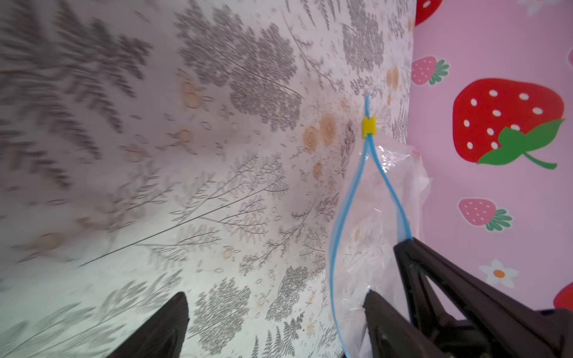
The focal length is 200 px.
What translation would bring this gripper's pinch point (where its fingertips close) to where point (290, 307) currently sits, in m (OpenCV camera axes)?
(0.016, 0.086, 0.153)

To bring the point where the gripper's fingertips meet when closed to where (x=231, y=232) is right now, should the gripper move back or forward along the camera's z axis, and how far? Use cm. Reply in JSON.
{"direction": "forward", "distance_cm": 8.2}

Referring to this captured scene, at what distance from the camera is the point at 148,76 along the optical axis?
123mm

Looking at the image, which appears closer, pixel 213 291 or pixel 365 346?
pixel 213 291

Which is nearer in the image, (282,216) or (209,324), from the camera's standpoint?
(209,324)

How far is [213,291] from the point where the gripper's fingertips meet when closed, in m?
0.098

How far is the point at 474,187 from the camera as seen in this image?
0.490 meters

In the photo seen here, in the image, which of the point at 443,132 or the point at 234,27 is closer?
the point at 234,27

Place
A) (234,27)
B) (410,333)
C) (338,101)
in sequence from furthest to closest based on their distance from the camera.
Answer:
(338,101), (234,27), (410,333)

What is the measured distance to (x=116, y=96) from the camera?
114 mm

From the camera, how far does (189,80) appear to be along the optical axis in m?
0.140

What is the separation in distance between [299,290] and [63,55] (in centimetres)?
27.7

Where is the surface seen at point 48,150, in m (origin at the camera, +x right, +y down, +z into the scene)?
(-0.113, -0.018, 0.098)

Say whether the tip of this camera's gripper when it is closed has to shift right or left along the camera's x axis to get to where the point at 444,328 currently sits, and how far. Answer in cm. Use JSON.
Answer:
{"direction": "right", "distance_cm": 11.9}

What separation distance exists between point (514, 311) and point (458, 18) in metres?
0.644

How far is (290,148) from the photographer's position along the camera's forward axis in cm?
21.9

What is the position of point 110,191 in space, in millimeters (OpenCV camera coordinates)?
(-97, 2, 116)

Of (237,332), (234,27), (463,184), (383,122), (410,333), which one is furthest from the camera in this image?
(463,184)

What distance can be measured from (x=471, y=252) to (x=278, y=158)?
60.5cm

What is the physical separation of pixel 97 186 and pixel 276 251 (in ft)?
0.526

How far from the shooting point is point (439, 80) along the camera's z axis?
1.685 ft

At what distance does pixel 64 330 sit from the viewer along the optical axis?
108 millimetres

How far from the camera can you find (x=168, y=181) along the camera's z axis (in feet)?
0.451

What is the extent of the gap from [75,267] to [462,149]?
701 millimetres

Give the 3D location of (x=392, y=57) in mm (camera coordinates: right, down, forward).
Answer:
(229, -245, 400)

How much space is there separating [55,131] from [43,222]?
1.68 inches

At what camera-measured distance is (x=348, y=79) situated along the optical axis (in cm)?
28.9
